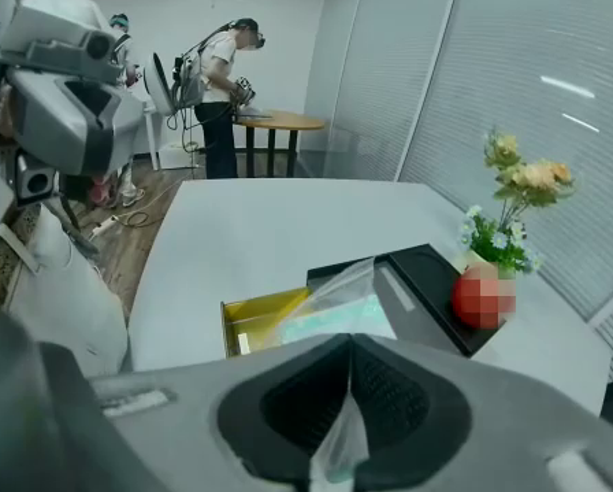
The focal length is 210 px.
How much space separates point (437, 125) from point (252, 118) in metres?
1.491

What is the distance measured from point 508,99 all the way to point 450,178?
0.417m

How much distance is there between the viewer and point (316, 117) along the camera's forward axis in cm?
229.5

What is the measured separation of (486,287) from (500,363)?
0.197 m

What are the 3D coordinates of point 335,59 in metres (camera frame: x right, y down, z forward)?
(0.208, -1.895, 1.644)

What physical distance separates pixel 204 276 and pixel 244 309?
12.4 cm

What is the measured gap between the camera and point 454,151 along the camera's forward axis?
27.89 inches

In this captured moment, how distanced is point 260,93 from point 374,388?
10.992 ft

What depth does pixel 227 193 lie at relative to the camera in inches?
23.22

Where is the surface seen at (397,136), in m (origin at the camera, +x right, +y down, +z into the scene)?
(0.524, -0.661, 1.055)

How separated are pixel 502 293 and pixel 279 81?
331.3cm

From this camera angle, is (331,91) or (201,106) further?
(331,91)

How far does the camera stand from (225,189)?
60.6cm

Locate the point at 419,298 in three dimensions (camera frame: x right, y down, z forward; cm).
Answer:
(16.6, 8.1, 27.6)

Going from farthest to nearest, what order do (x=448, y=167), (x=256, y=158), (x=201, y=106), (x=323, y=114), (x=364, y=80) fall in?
(x=256, y=158)
(x=323, y=114)
(x=364, y=80)
(x=201, y=106)
(x=448, y=167)

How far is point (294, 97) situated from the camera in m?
2.606

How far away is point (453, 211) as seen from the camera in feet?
2.240

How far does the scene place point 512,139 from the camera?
27.0 centimetres

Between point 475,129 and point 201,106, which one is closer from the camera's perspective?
point 475,129

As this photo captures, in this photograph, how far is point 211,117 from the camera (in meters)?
1.198

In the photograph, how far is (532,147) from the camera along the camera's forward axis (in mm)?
388

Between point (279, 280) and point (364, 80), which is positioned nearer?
point (279, 280)

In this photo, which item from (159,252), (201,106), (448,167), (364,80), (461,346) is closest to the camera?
(461,346)
